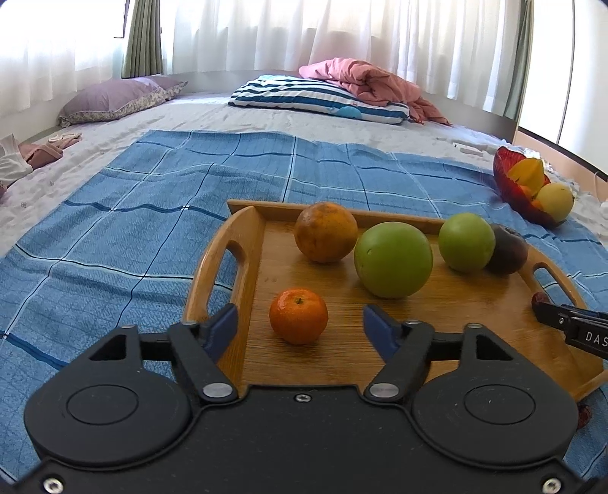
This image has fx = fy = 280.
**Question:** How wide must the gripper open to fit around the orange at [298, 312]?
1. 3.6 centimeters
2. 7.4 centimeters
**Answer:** 1

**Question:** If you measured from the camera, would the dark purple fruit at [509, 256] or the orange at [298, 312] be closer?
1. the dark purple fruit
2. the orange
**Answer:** 2

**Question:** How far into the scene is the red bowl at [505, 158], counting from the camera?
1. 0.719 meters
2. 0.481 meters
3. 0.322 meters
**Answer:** 2

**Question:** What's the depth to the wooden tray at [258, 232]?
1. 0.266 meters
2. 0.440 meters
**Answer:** 1

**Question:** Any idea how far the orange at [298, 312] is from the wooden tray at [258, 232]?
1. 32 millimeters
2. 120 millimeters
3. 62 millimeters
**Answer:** 2

